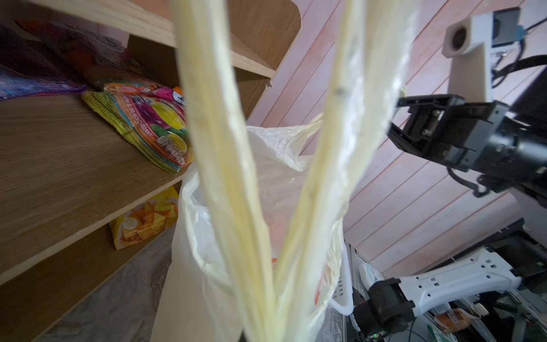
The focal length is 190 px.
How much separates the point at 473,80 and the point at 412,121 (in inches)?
2.59

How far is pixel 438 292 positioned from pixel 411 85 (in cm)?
53.2

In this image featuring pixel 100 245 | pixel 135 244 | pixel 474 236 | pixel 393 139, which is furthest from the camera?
pixel 474 236

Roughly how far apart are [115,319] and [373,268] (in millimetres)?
787

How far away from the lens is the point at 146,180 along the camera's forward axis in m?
0.21

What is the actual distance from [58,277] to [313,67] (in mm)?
755

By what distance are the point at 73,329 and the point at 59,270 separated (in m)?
0.07

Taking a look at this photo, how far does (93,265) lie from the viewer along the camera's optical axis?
0.844 feet

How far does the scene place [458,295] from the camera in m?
0.41

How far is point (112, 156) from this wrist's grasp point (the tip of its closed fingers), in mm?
213

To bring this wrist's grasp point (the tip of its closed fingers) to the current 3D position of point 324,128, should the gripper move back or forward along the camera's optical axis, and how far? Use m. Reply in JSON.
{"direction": "back", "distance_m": 0.034}

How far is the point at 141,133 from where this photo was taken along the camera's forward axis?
0.23 meters

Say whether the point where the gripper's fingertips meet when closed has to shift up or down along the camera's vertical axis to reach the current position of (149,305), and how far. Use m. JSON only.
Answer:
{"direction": "down", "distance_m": 0.124}

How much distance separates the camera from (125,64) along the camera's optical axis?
301 mm

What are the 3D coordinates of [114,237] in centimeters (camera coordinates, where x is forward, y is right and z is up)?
(28.3, -22.7, -8.4)

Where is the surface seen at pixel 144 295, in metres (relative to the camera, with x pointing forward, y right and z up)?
(0.284, -0.183, -0.165)

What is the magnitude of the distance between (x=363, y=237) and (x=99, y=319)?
2.633 ft

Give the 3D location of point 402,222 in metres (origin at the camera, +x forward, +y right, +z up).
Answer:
(0.708, 0.501, -0.158)

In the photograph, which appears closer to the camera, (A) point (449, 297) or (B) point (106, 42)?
(B) point (106, 42)

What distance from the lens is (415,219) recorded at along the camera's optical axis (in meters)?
0.69

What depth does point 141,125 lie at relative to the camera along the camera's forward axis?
0.764 ft

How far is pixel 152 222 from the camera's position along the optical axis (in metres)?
0.32

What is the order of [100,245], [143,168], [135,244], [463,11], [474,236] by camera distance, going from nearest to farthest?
[143,168]
[100,245]
[135,244]
[463,11]
[474,236]

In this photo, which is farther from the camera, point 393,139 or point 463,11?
point 463,11

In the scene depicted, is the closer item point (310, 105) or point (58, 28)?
point (58, 28)

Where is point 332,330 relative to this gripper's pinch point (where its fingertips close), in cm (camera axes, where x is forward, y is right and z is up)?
(34.6, 14.9, -27.9)

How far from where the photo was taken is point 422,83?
58.2cm
